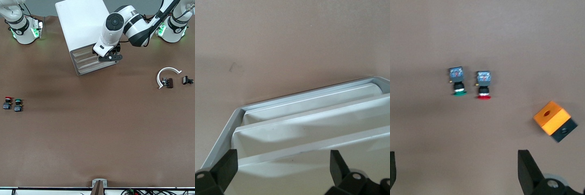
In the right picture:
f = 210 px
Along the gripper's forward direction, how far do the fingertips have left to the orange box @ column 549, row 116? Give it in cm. 37.2 cm along the approach axis.
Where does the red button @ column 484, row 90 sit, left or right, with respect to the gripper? The red button @ column 484, row 90? right.
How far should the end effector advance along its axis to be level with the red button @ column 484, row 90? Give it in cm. About 40.5 cm.
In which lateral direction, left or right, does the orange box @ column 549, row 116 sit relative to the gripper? Pretty sure it's right.
